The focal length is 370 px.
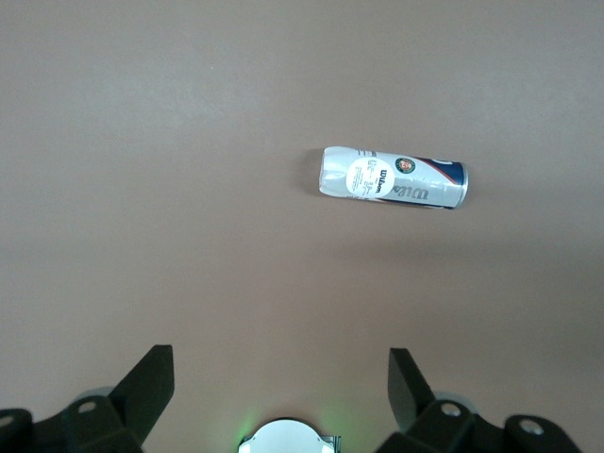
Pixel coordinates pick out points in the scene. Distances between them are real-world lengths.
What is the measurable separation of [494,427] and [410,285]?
557mm

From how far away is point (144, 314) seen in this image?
2.160 ft

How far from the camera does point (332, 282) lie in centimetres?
64.3

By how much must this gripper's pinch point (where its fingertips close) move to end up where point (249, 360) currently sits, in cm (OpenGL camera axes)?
(-9.3, -18.1, -51.7)

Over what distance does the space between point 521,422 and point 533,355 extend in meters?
0.714

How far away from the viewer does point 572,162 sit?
59.3cm

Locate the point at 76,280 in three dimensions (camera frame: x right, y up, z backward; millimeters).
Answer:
(-404, -89, -642)

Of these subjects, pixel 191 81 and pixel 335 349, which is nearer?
pixel 191 81

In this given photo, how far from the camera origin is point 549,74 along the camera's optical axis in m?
0.560

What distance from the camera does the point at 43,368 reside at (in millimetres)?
685

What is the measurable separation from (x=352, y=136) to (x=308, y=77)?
113 millimetres

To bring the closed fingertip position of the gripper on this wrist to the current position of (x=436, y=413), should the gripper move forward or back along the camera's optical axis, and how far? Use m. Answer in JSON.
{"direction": "back", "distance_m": 0.061}

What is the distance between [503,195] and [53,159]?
0.744 m

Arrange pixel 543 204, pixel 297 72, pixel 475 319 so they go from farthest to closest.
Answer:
pixel 475 319
pixel 543 204
pixel 297 72

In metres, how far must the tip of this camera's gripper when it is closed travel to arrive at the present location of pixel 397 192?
0.416

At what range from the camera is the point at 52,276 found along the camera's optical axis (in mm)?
640

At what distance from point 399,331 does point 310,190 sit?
30.6 centimetres

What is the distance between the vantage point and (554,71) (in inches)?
22.01

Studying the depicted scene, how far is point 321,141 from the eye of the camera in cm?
58.5

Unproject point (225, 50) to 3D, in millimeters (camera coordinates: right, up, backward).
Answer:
(-121, 273, -552)

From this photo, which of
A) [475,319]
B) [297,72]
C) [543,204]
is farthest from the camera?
[475,319]

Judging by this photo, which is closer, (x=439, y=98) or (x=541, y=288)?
(x=439, y=98)

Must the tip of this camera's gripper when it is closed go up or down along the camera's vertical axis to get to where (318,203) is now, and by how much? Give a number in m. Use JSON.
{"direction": "up", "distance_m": 0.107}

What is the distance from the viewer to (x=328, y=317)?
66.0cm

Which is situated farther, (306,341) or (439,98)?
(306,341)

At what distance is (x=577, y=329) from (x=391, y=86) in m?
0.557

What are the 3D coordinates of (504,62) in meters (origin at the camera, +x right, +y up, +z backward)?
(0.306, 0.258, -0.556)
